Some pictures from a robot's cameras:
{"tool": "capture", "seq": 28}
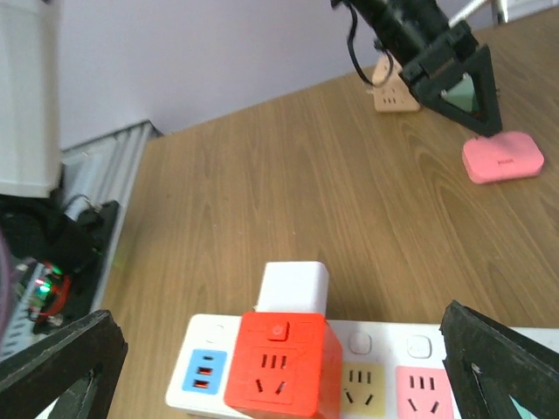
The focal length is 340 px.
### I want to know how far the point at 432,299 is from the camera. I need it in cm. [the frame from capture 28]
29.2

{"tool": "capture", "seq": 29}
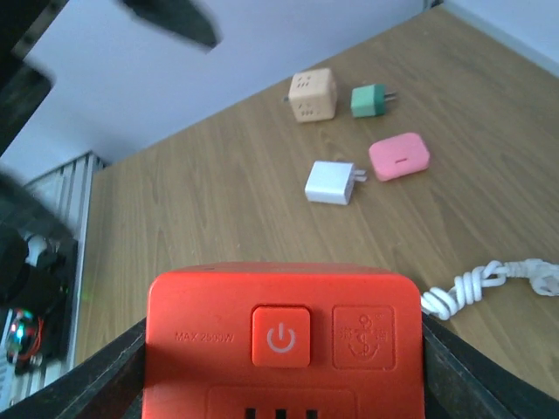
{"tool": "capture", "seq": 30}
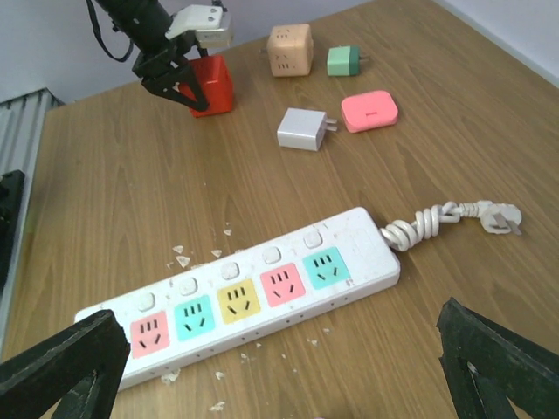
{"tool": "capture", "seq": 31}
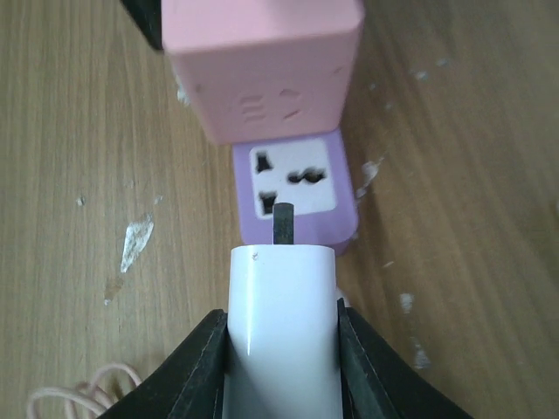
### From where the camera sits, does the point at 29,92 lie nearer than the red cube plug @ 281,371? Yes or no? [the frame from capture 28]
No.

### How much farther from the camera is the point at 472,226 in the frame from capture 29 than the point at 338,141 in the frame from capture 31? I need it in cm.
20.6

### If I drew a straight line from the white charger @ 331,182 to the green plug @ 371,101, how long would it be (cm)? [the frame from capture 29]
14.7

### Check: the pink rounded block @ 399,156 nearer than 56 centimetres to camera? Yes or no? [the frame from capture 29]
Yes.

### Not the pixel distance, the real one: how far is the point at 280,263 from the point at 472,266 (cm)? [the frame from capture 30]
18.0

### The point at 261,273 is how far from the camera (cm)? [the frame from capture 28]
36.3

